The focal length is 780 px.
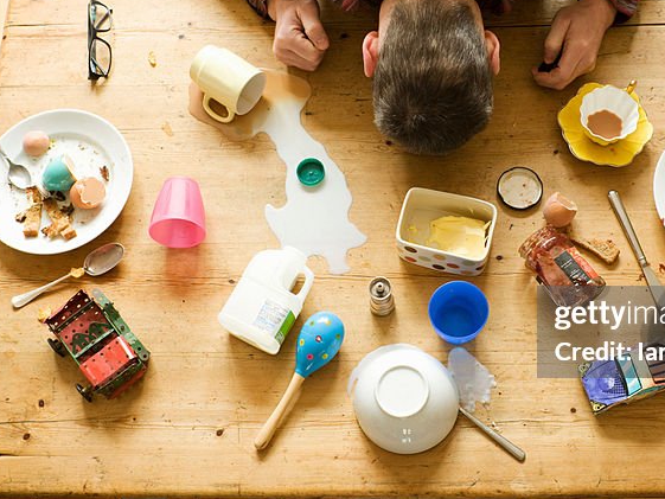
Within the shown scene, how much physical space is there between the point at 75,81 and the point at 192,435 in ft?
2.16

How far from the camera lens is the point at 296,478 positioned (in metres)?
1.15

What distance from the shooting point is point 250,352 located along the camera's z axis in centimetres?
122

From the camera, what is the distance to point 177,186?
4.16 ft

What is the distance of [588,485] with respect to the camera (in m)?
1.10

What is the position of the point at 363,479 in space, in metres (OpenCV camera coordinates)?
(0.05, 0.33, 1.14)

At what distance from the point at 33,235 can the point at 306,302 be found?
46 cm

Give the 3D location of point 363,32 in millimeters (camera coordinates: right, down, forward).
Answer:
(56, -390, 1388)

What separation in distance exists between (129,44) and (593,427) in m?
1.01

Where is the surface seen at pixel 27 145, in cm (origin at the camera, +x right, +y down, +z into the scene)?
(-50, -17, 135)

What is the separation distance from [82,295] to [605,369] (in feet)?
2.59

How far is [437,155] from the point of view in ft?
4.19

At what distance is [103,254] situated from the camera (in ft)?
4.25

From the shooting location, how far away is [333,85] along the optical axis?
137cm

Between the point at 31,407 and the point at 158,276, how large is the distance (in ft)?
0.85

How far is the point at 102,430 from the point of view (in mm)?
1206

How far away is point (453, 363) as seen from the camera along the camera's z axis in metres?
1.18

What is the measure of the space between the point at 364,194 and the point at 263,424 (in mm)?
392
